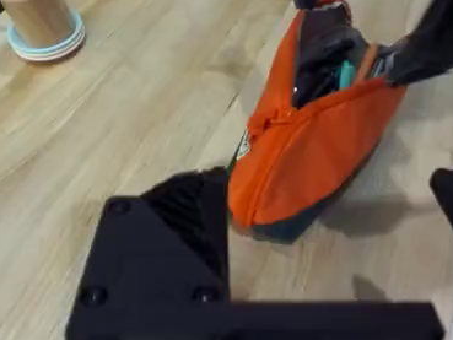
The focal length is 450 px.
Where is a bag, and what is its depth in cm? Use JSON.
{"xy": [311, 140], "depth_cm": 32.1}
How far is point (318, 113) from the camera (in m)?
0.315
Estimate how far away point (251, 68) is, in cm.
47.8
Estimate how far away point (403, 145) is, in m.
0.415
